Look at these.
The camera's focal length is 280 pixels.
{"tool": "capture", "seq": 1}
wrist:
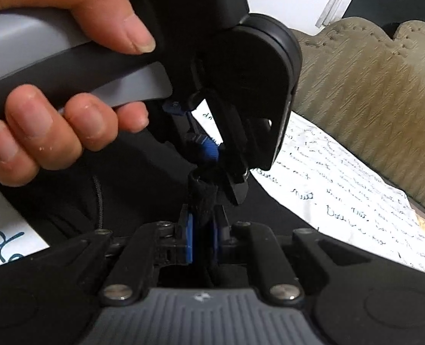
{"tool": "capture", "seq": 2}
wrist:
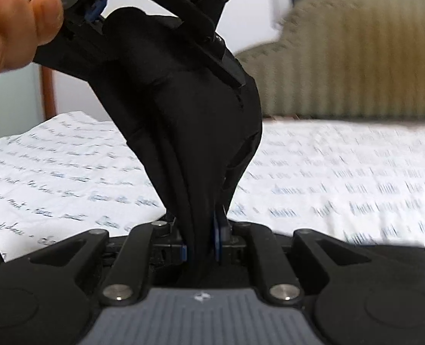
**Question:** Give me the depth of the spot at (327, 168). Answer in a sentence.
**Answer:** Along the camera's viewing axis, the spot at (327, 168) is 0.471 m out.

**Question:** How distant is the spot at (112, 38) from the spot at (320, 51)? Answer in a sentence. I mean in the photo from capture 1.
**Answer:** The segment joining the spot at (320, 51) and the spot at (112, 38) has a length of 1.113 m.

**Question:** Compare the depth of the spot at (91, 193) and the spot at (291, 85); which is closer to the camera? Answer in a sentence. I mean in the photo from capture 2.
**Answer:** Between the spot at (291, 85) and the spot at (91, 193), the nearer to the camera turns out to be the spot at (91, 193).

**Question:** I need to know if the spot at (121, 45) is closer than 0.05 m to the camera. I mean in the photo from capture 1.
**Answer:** no

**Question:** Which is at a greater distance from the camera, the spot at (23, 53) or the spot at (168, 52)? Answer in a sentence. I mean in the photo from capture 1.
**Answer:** Comparing the spot at (168, 52) and the spot at (23, 53), the more distant object is the spot at (168, 52).

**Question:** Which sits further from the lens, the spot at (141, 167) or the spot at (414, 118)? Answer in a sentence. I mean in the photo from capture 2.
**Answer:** Out of the spot at (414, 118) and the spot at (141, 167), the one further from the camera is the spot at (414, 118).

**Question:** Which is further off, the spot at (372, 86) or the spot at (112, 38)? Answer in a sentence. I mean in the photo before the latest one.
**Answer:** Looking at the spot at (372, 86) and the spot at (112, 38), the one further back is the spot at (372, 86).

